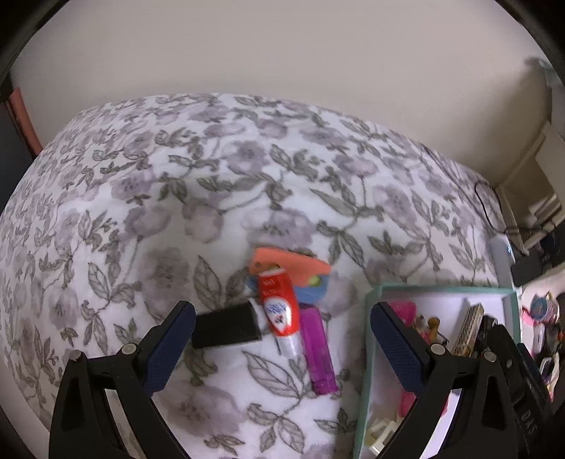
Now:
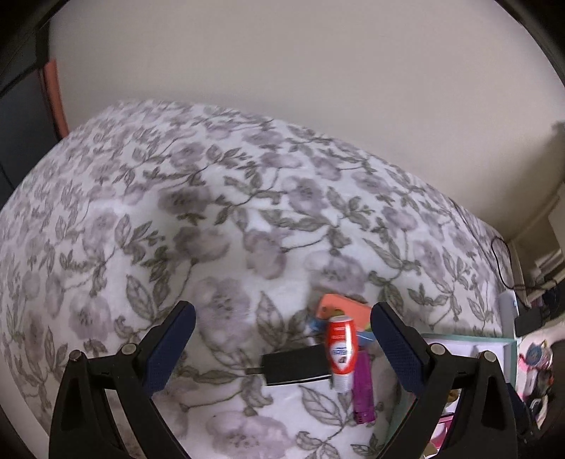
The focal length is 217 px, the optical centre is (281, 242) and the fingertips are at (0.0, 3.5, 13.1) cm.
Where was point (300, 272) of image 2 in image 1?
[237, 231]
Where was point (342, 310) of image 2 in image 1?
[277, 263]
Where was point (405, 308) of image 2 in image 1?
[366, 258]
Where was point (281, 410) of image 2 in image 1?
[227, 379]
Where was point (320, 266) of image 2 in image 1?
[260, 223]
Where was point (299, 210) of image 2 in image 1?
[238, 171]
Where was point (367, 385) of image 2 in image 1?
[322, 349]
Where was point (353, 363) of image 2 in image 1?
[296, 322]
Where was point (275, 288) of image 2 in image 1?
[212, 251]
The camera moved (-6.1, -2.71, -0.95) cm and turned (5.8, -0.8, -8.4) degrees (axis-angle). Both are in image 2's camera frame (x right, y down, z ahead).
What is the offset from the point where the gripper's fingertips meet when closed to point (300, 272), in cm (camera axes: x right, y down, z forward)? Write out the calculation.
Same point in image 1: (237, 231)
Lens distortion: small
Without the rotation = (237, 231) rotated by (-5.8, 0.8, 8.4) degrees = (241, 247)
Shift in x = 241 - 300 = -59 px
Pixels from centre = 241 - 281 = -40 px
Depth = (focal length * move right - pixels from centre * move ahead) / shift = (217 * (-6.1) - (-40) * (-0.95)) / (-59) = (-1323.7 - 38) / (-59) = -1361.7 / (-59) = 23.1 cm
Right of the camera = (x - centre x) * depth / focal length = (300 - 281) * 23.1 / 217 = 2.0 cm
Down from the camera = (y - centre y) * depth / focal length = (272 - 242) * 23.1 / 217 = 3.2 cm
Offset = (right, down, depth) - fingertips = (2.0, 3.2, 23.1) - (0.0, 3.5, 13.1) = (2.0, -0.3, 10.0) cm
Between the fingers? no
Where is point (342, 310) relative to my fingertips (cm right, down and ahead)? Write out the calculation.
Same point in image 1: (277, 263)
Lens distortion: small
Without the rotation = (277, 263) rotated by (-5.8, 0.8, 8.4) degrees = (275, 285)
Shift in x = 275 - 342 = -67 px
Pixels from centre = 275 - 281 = -6 px
Depth = (focal length * move right - pixels from centre * move ahead) / shift = (217 * (-6.1) - (-6) * (-0.95)) / (-67) = (-1323.7 - 5.7) / (-67) = -1329.4 / (-67) = 19.8 cm
Right of the camera ≈ 5.9 cm
Down from the camera ≈ 6.6 cm
Offset = (right, down, depth) - fingertips = (5.9, 6.6, 19.8) - (0.0, 3.5, 13.1) = (5.9, 3.1, 6.7) cm
Between the fingers? no
